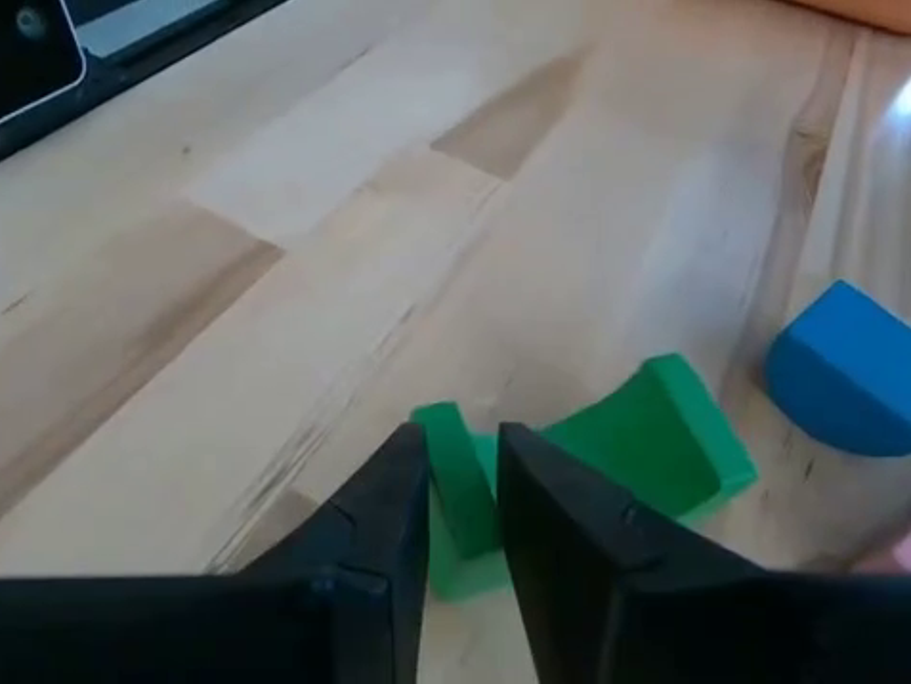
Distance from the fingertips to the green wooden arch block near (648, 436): 36mm.
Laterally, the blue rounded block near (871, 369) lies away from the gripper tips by 97mm right.
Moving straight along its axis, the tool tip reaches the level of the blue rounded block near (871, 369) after 37mm.
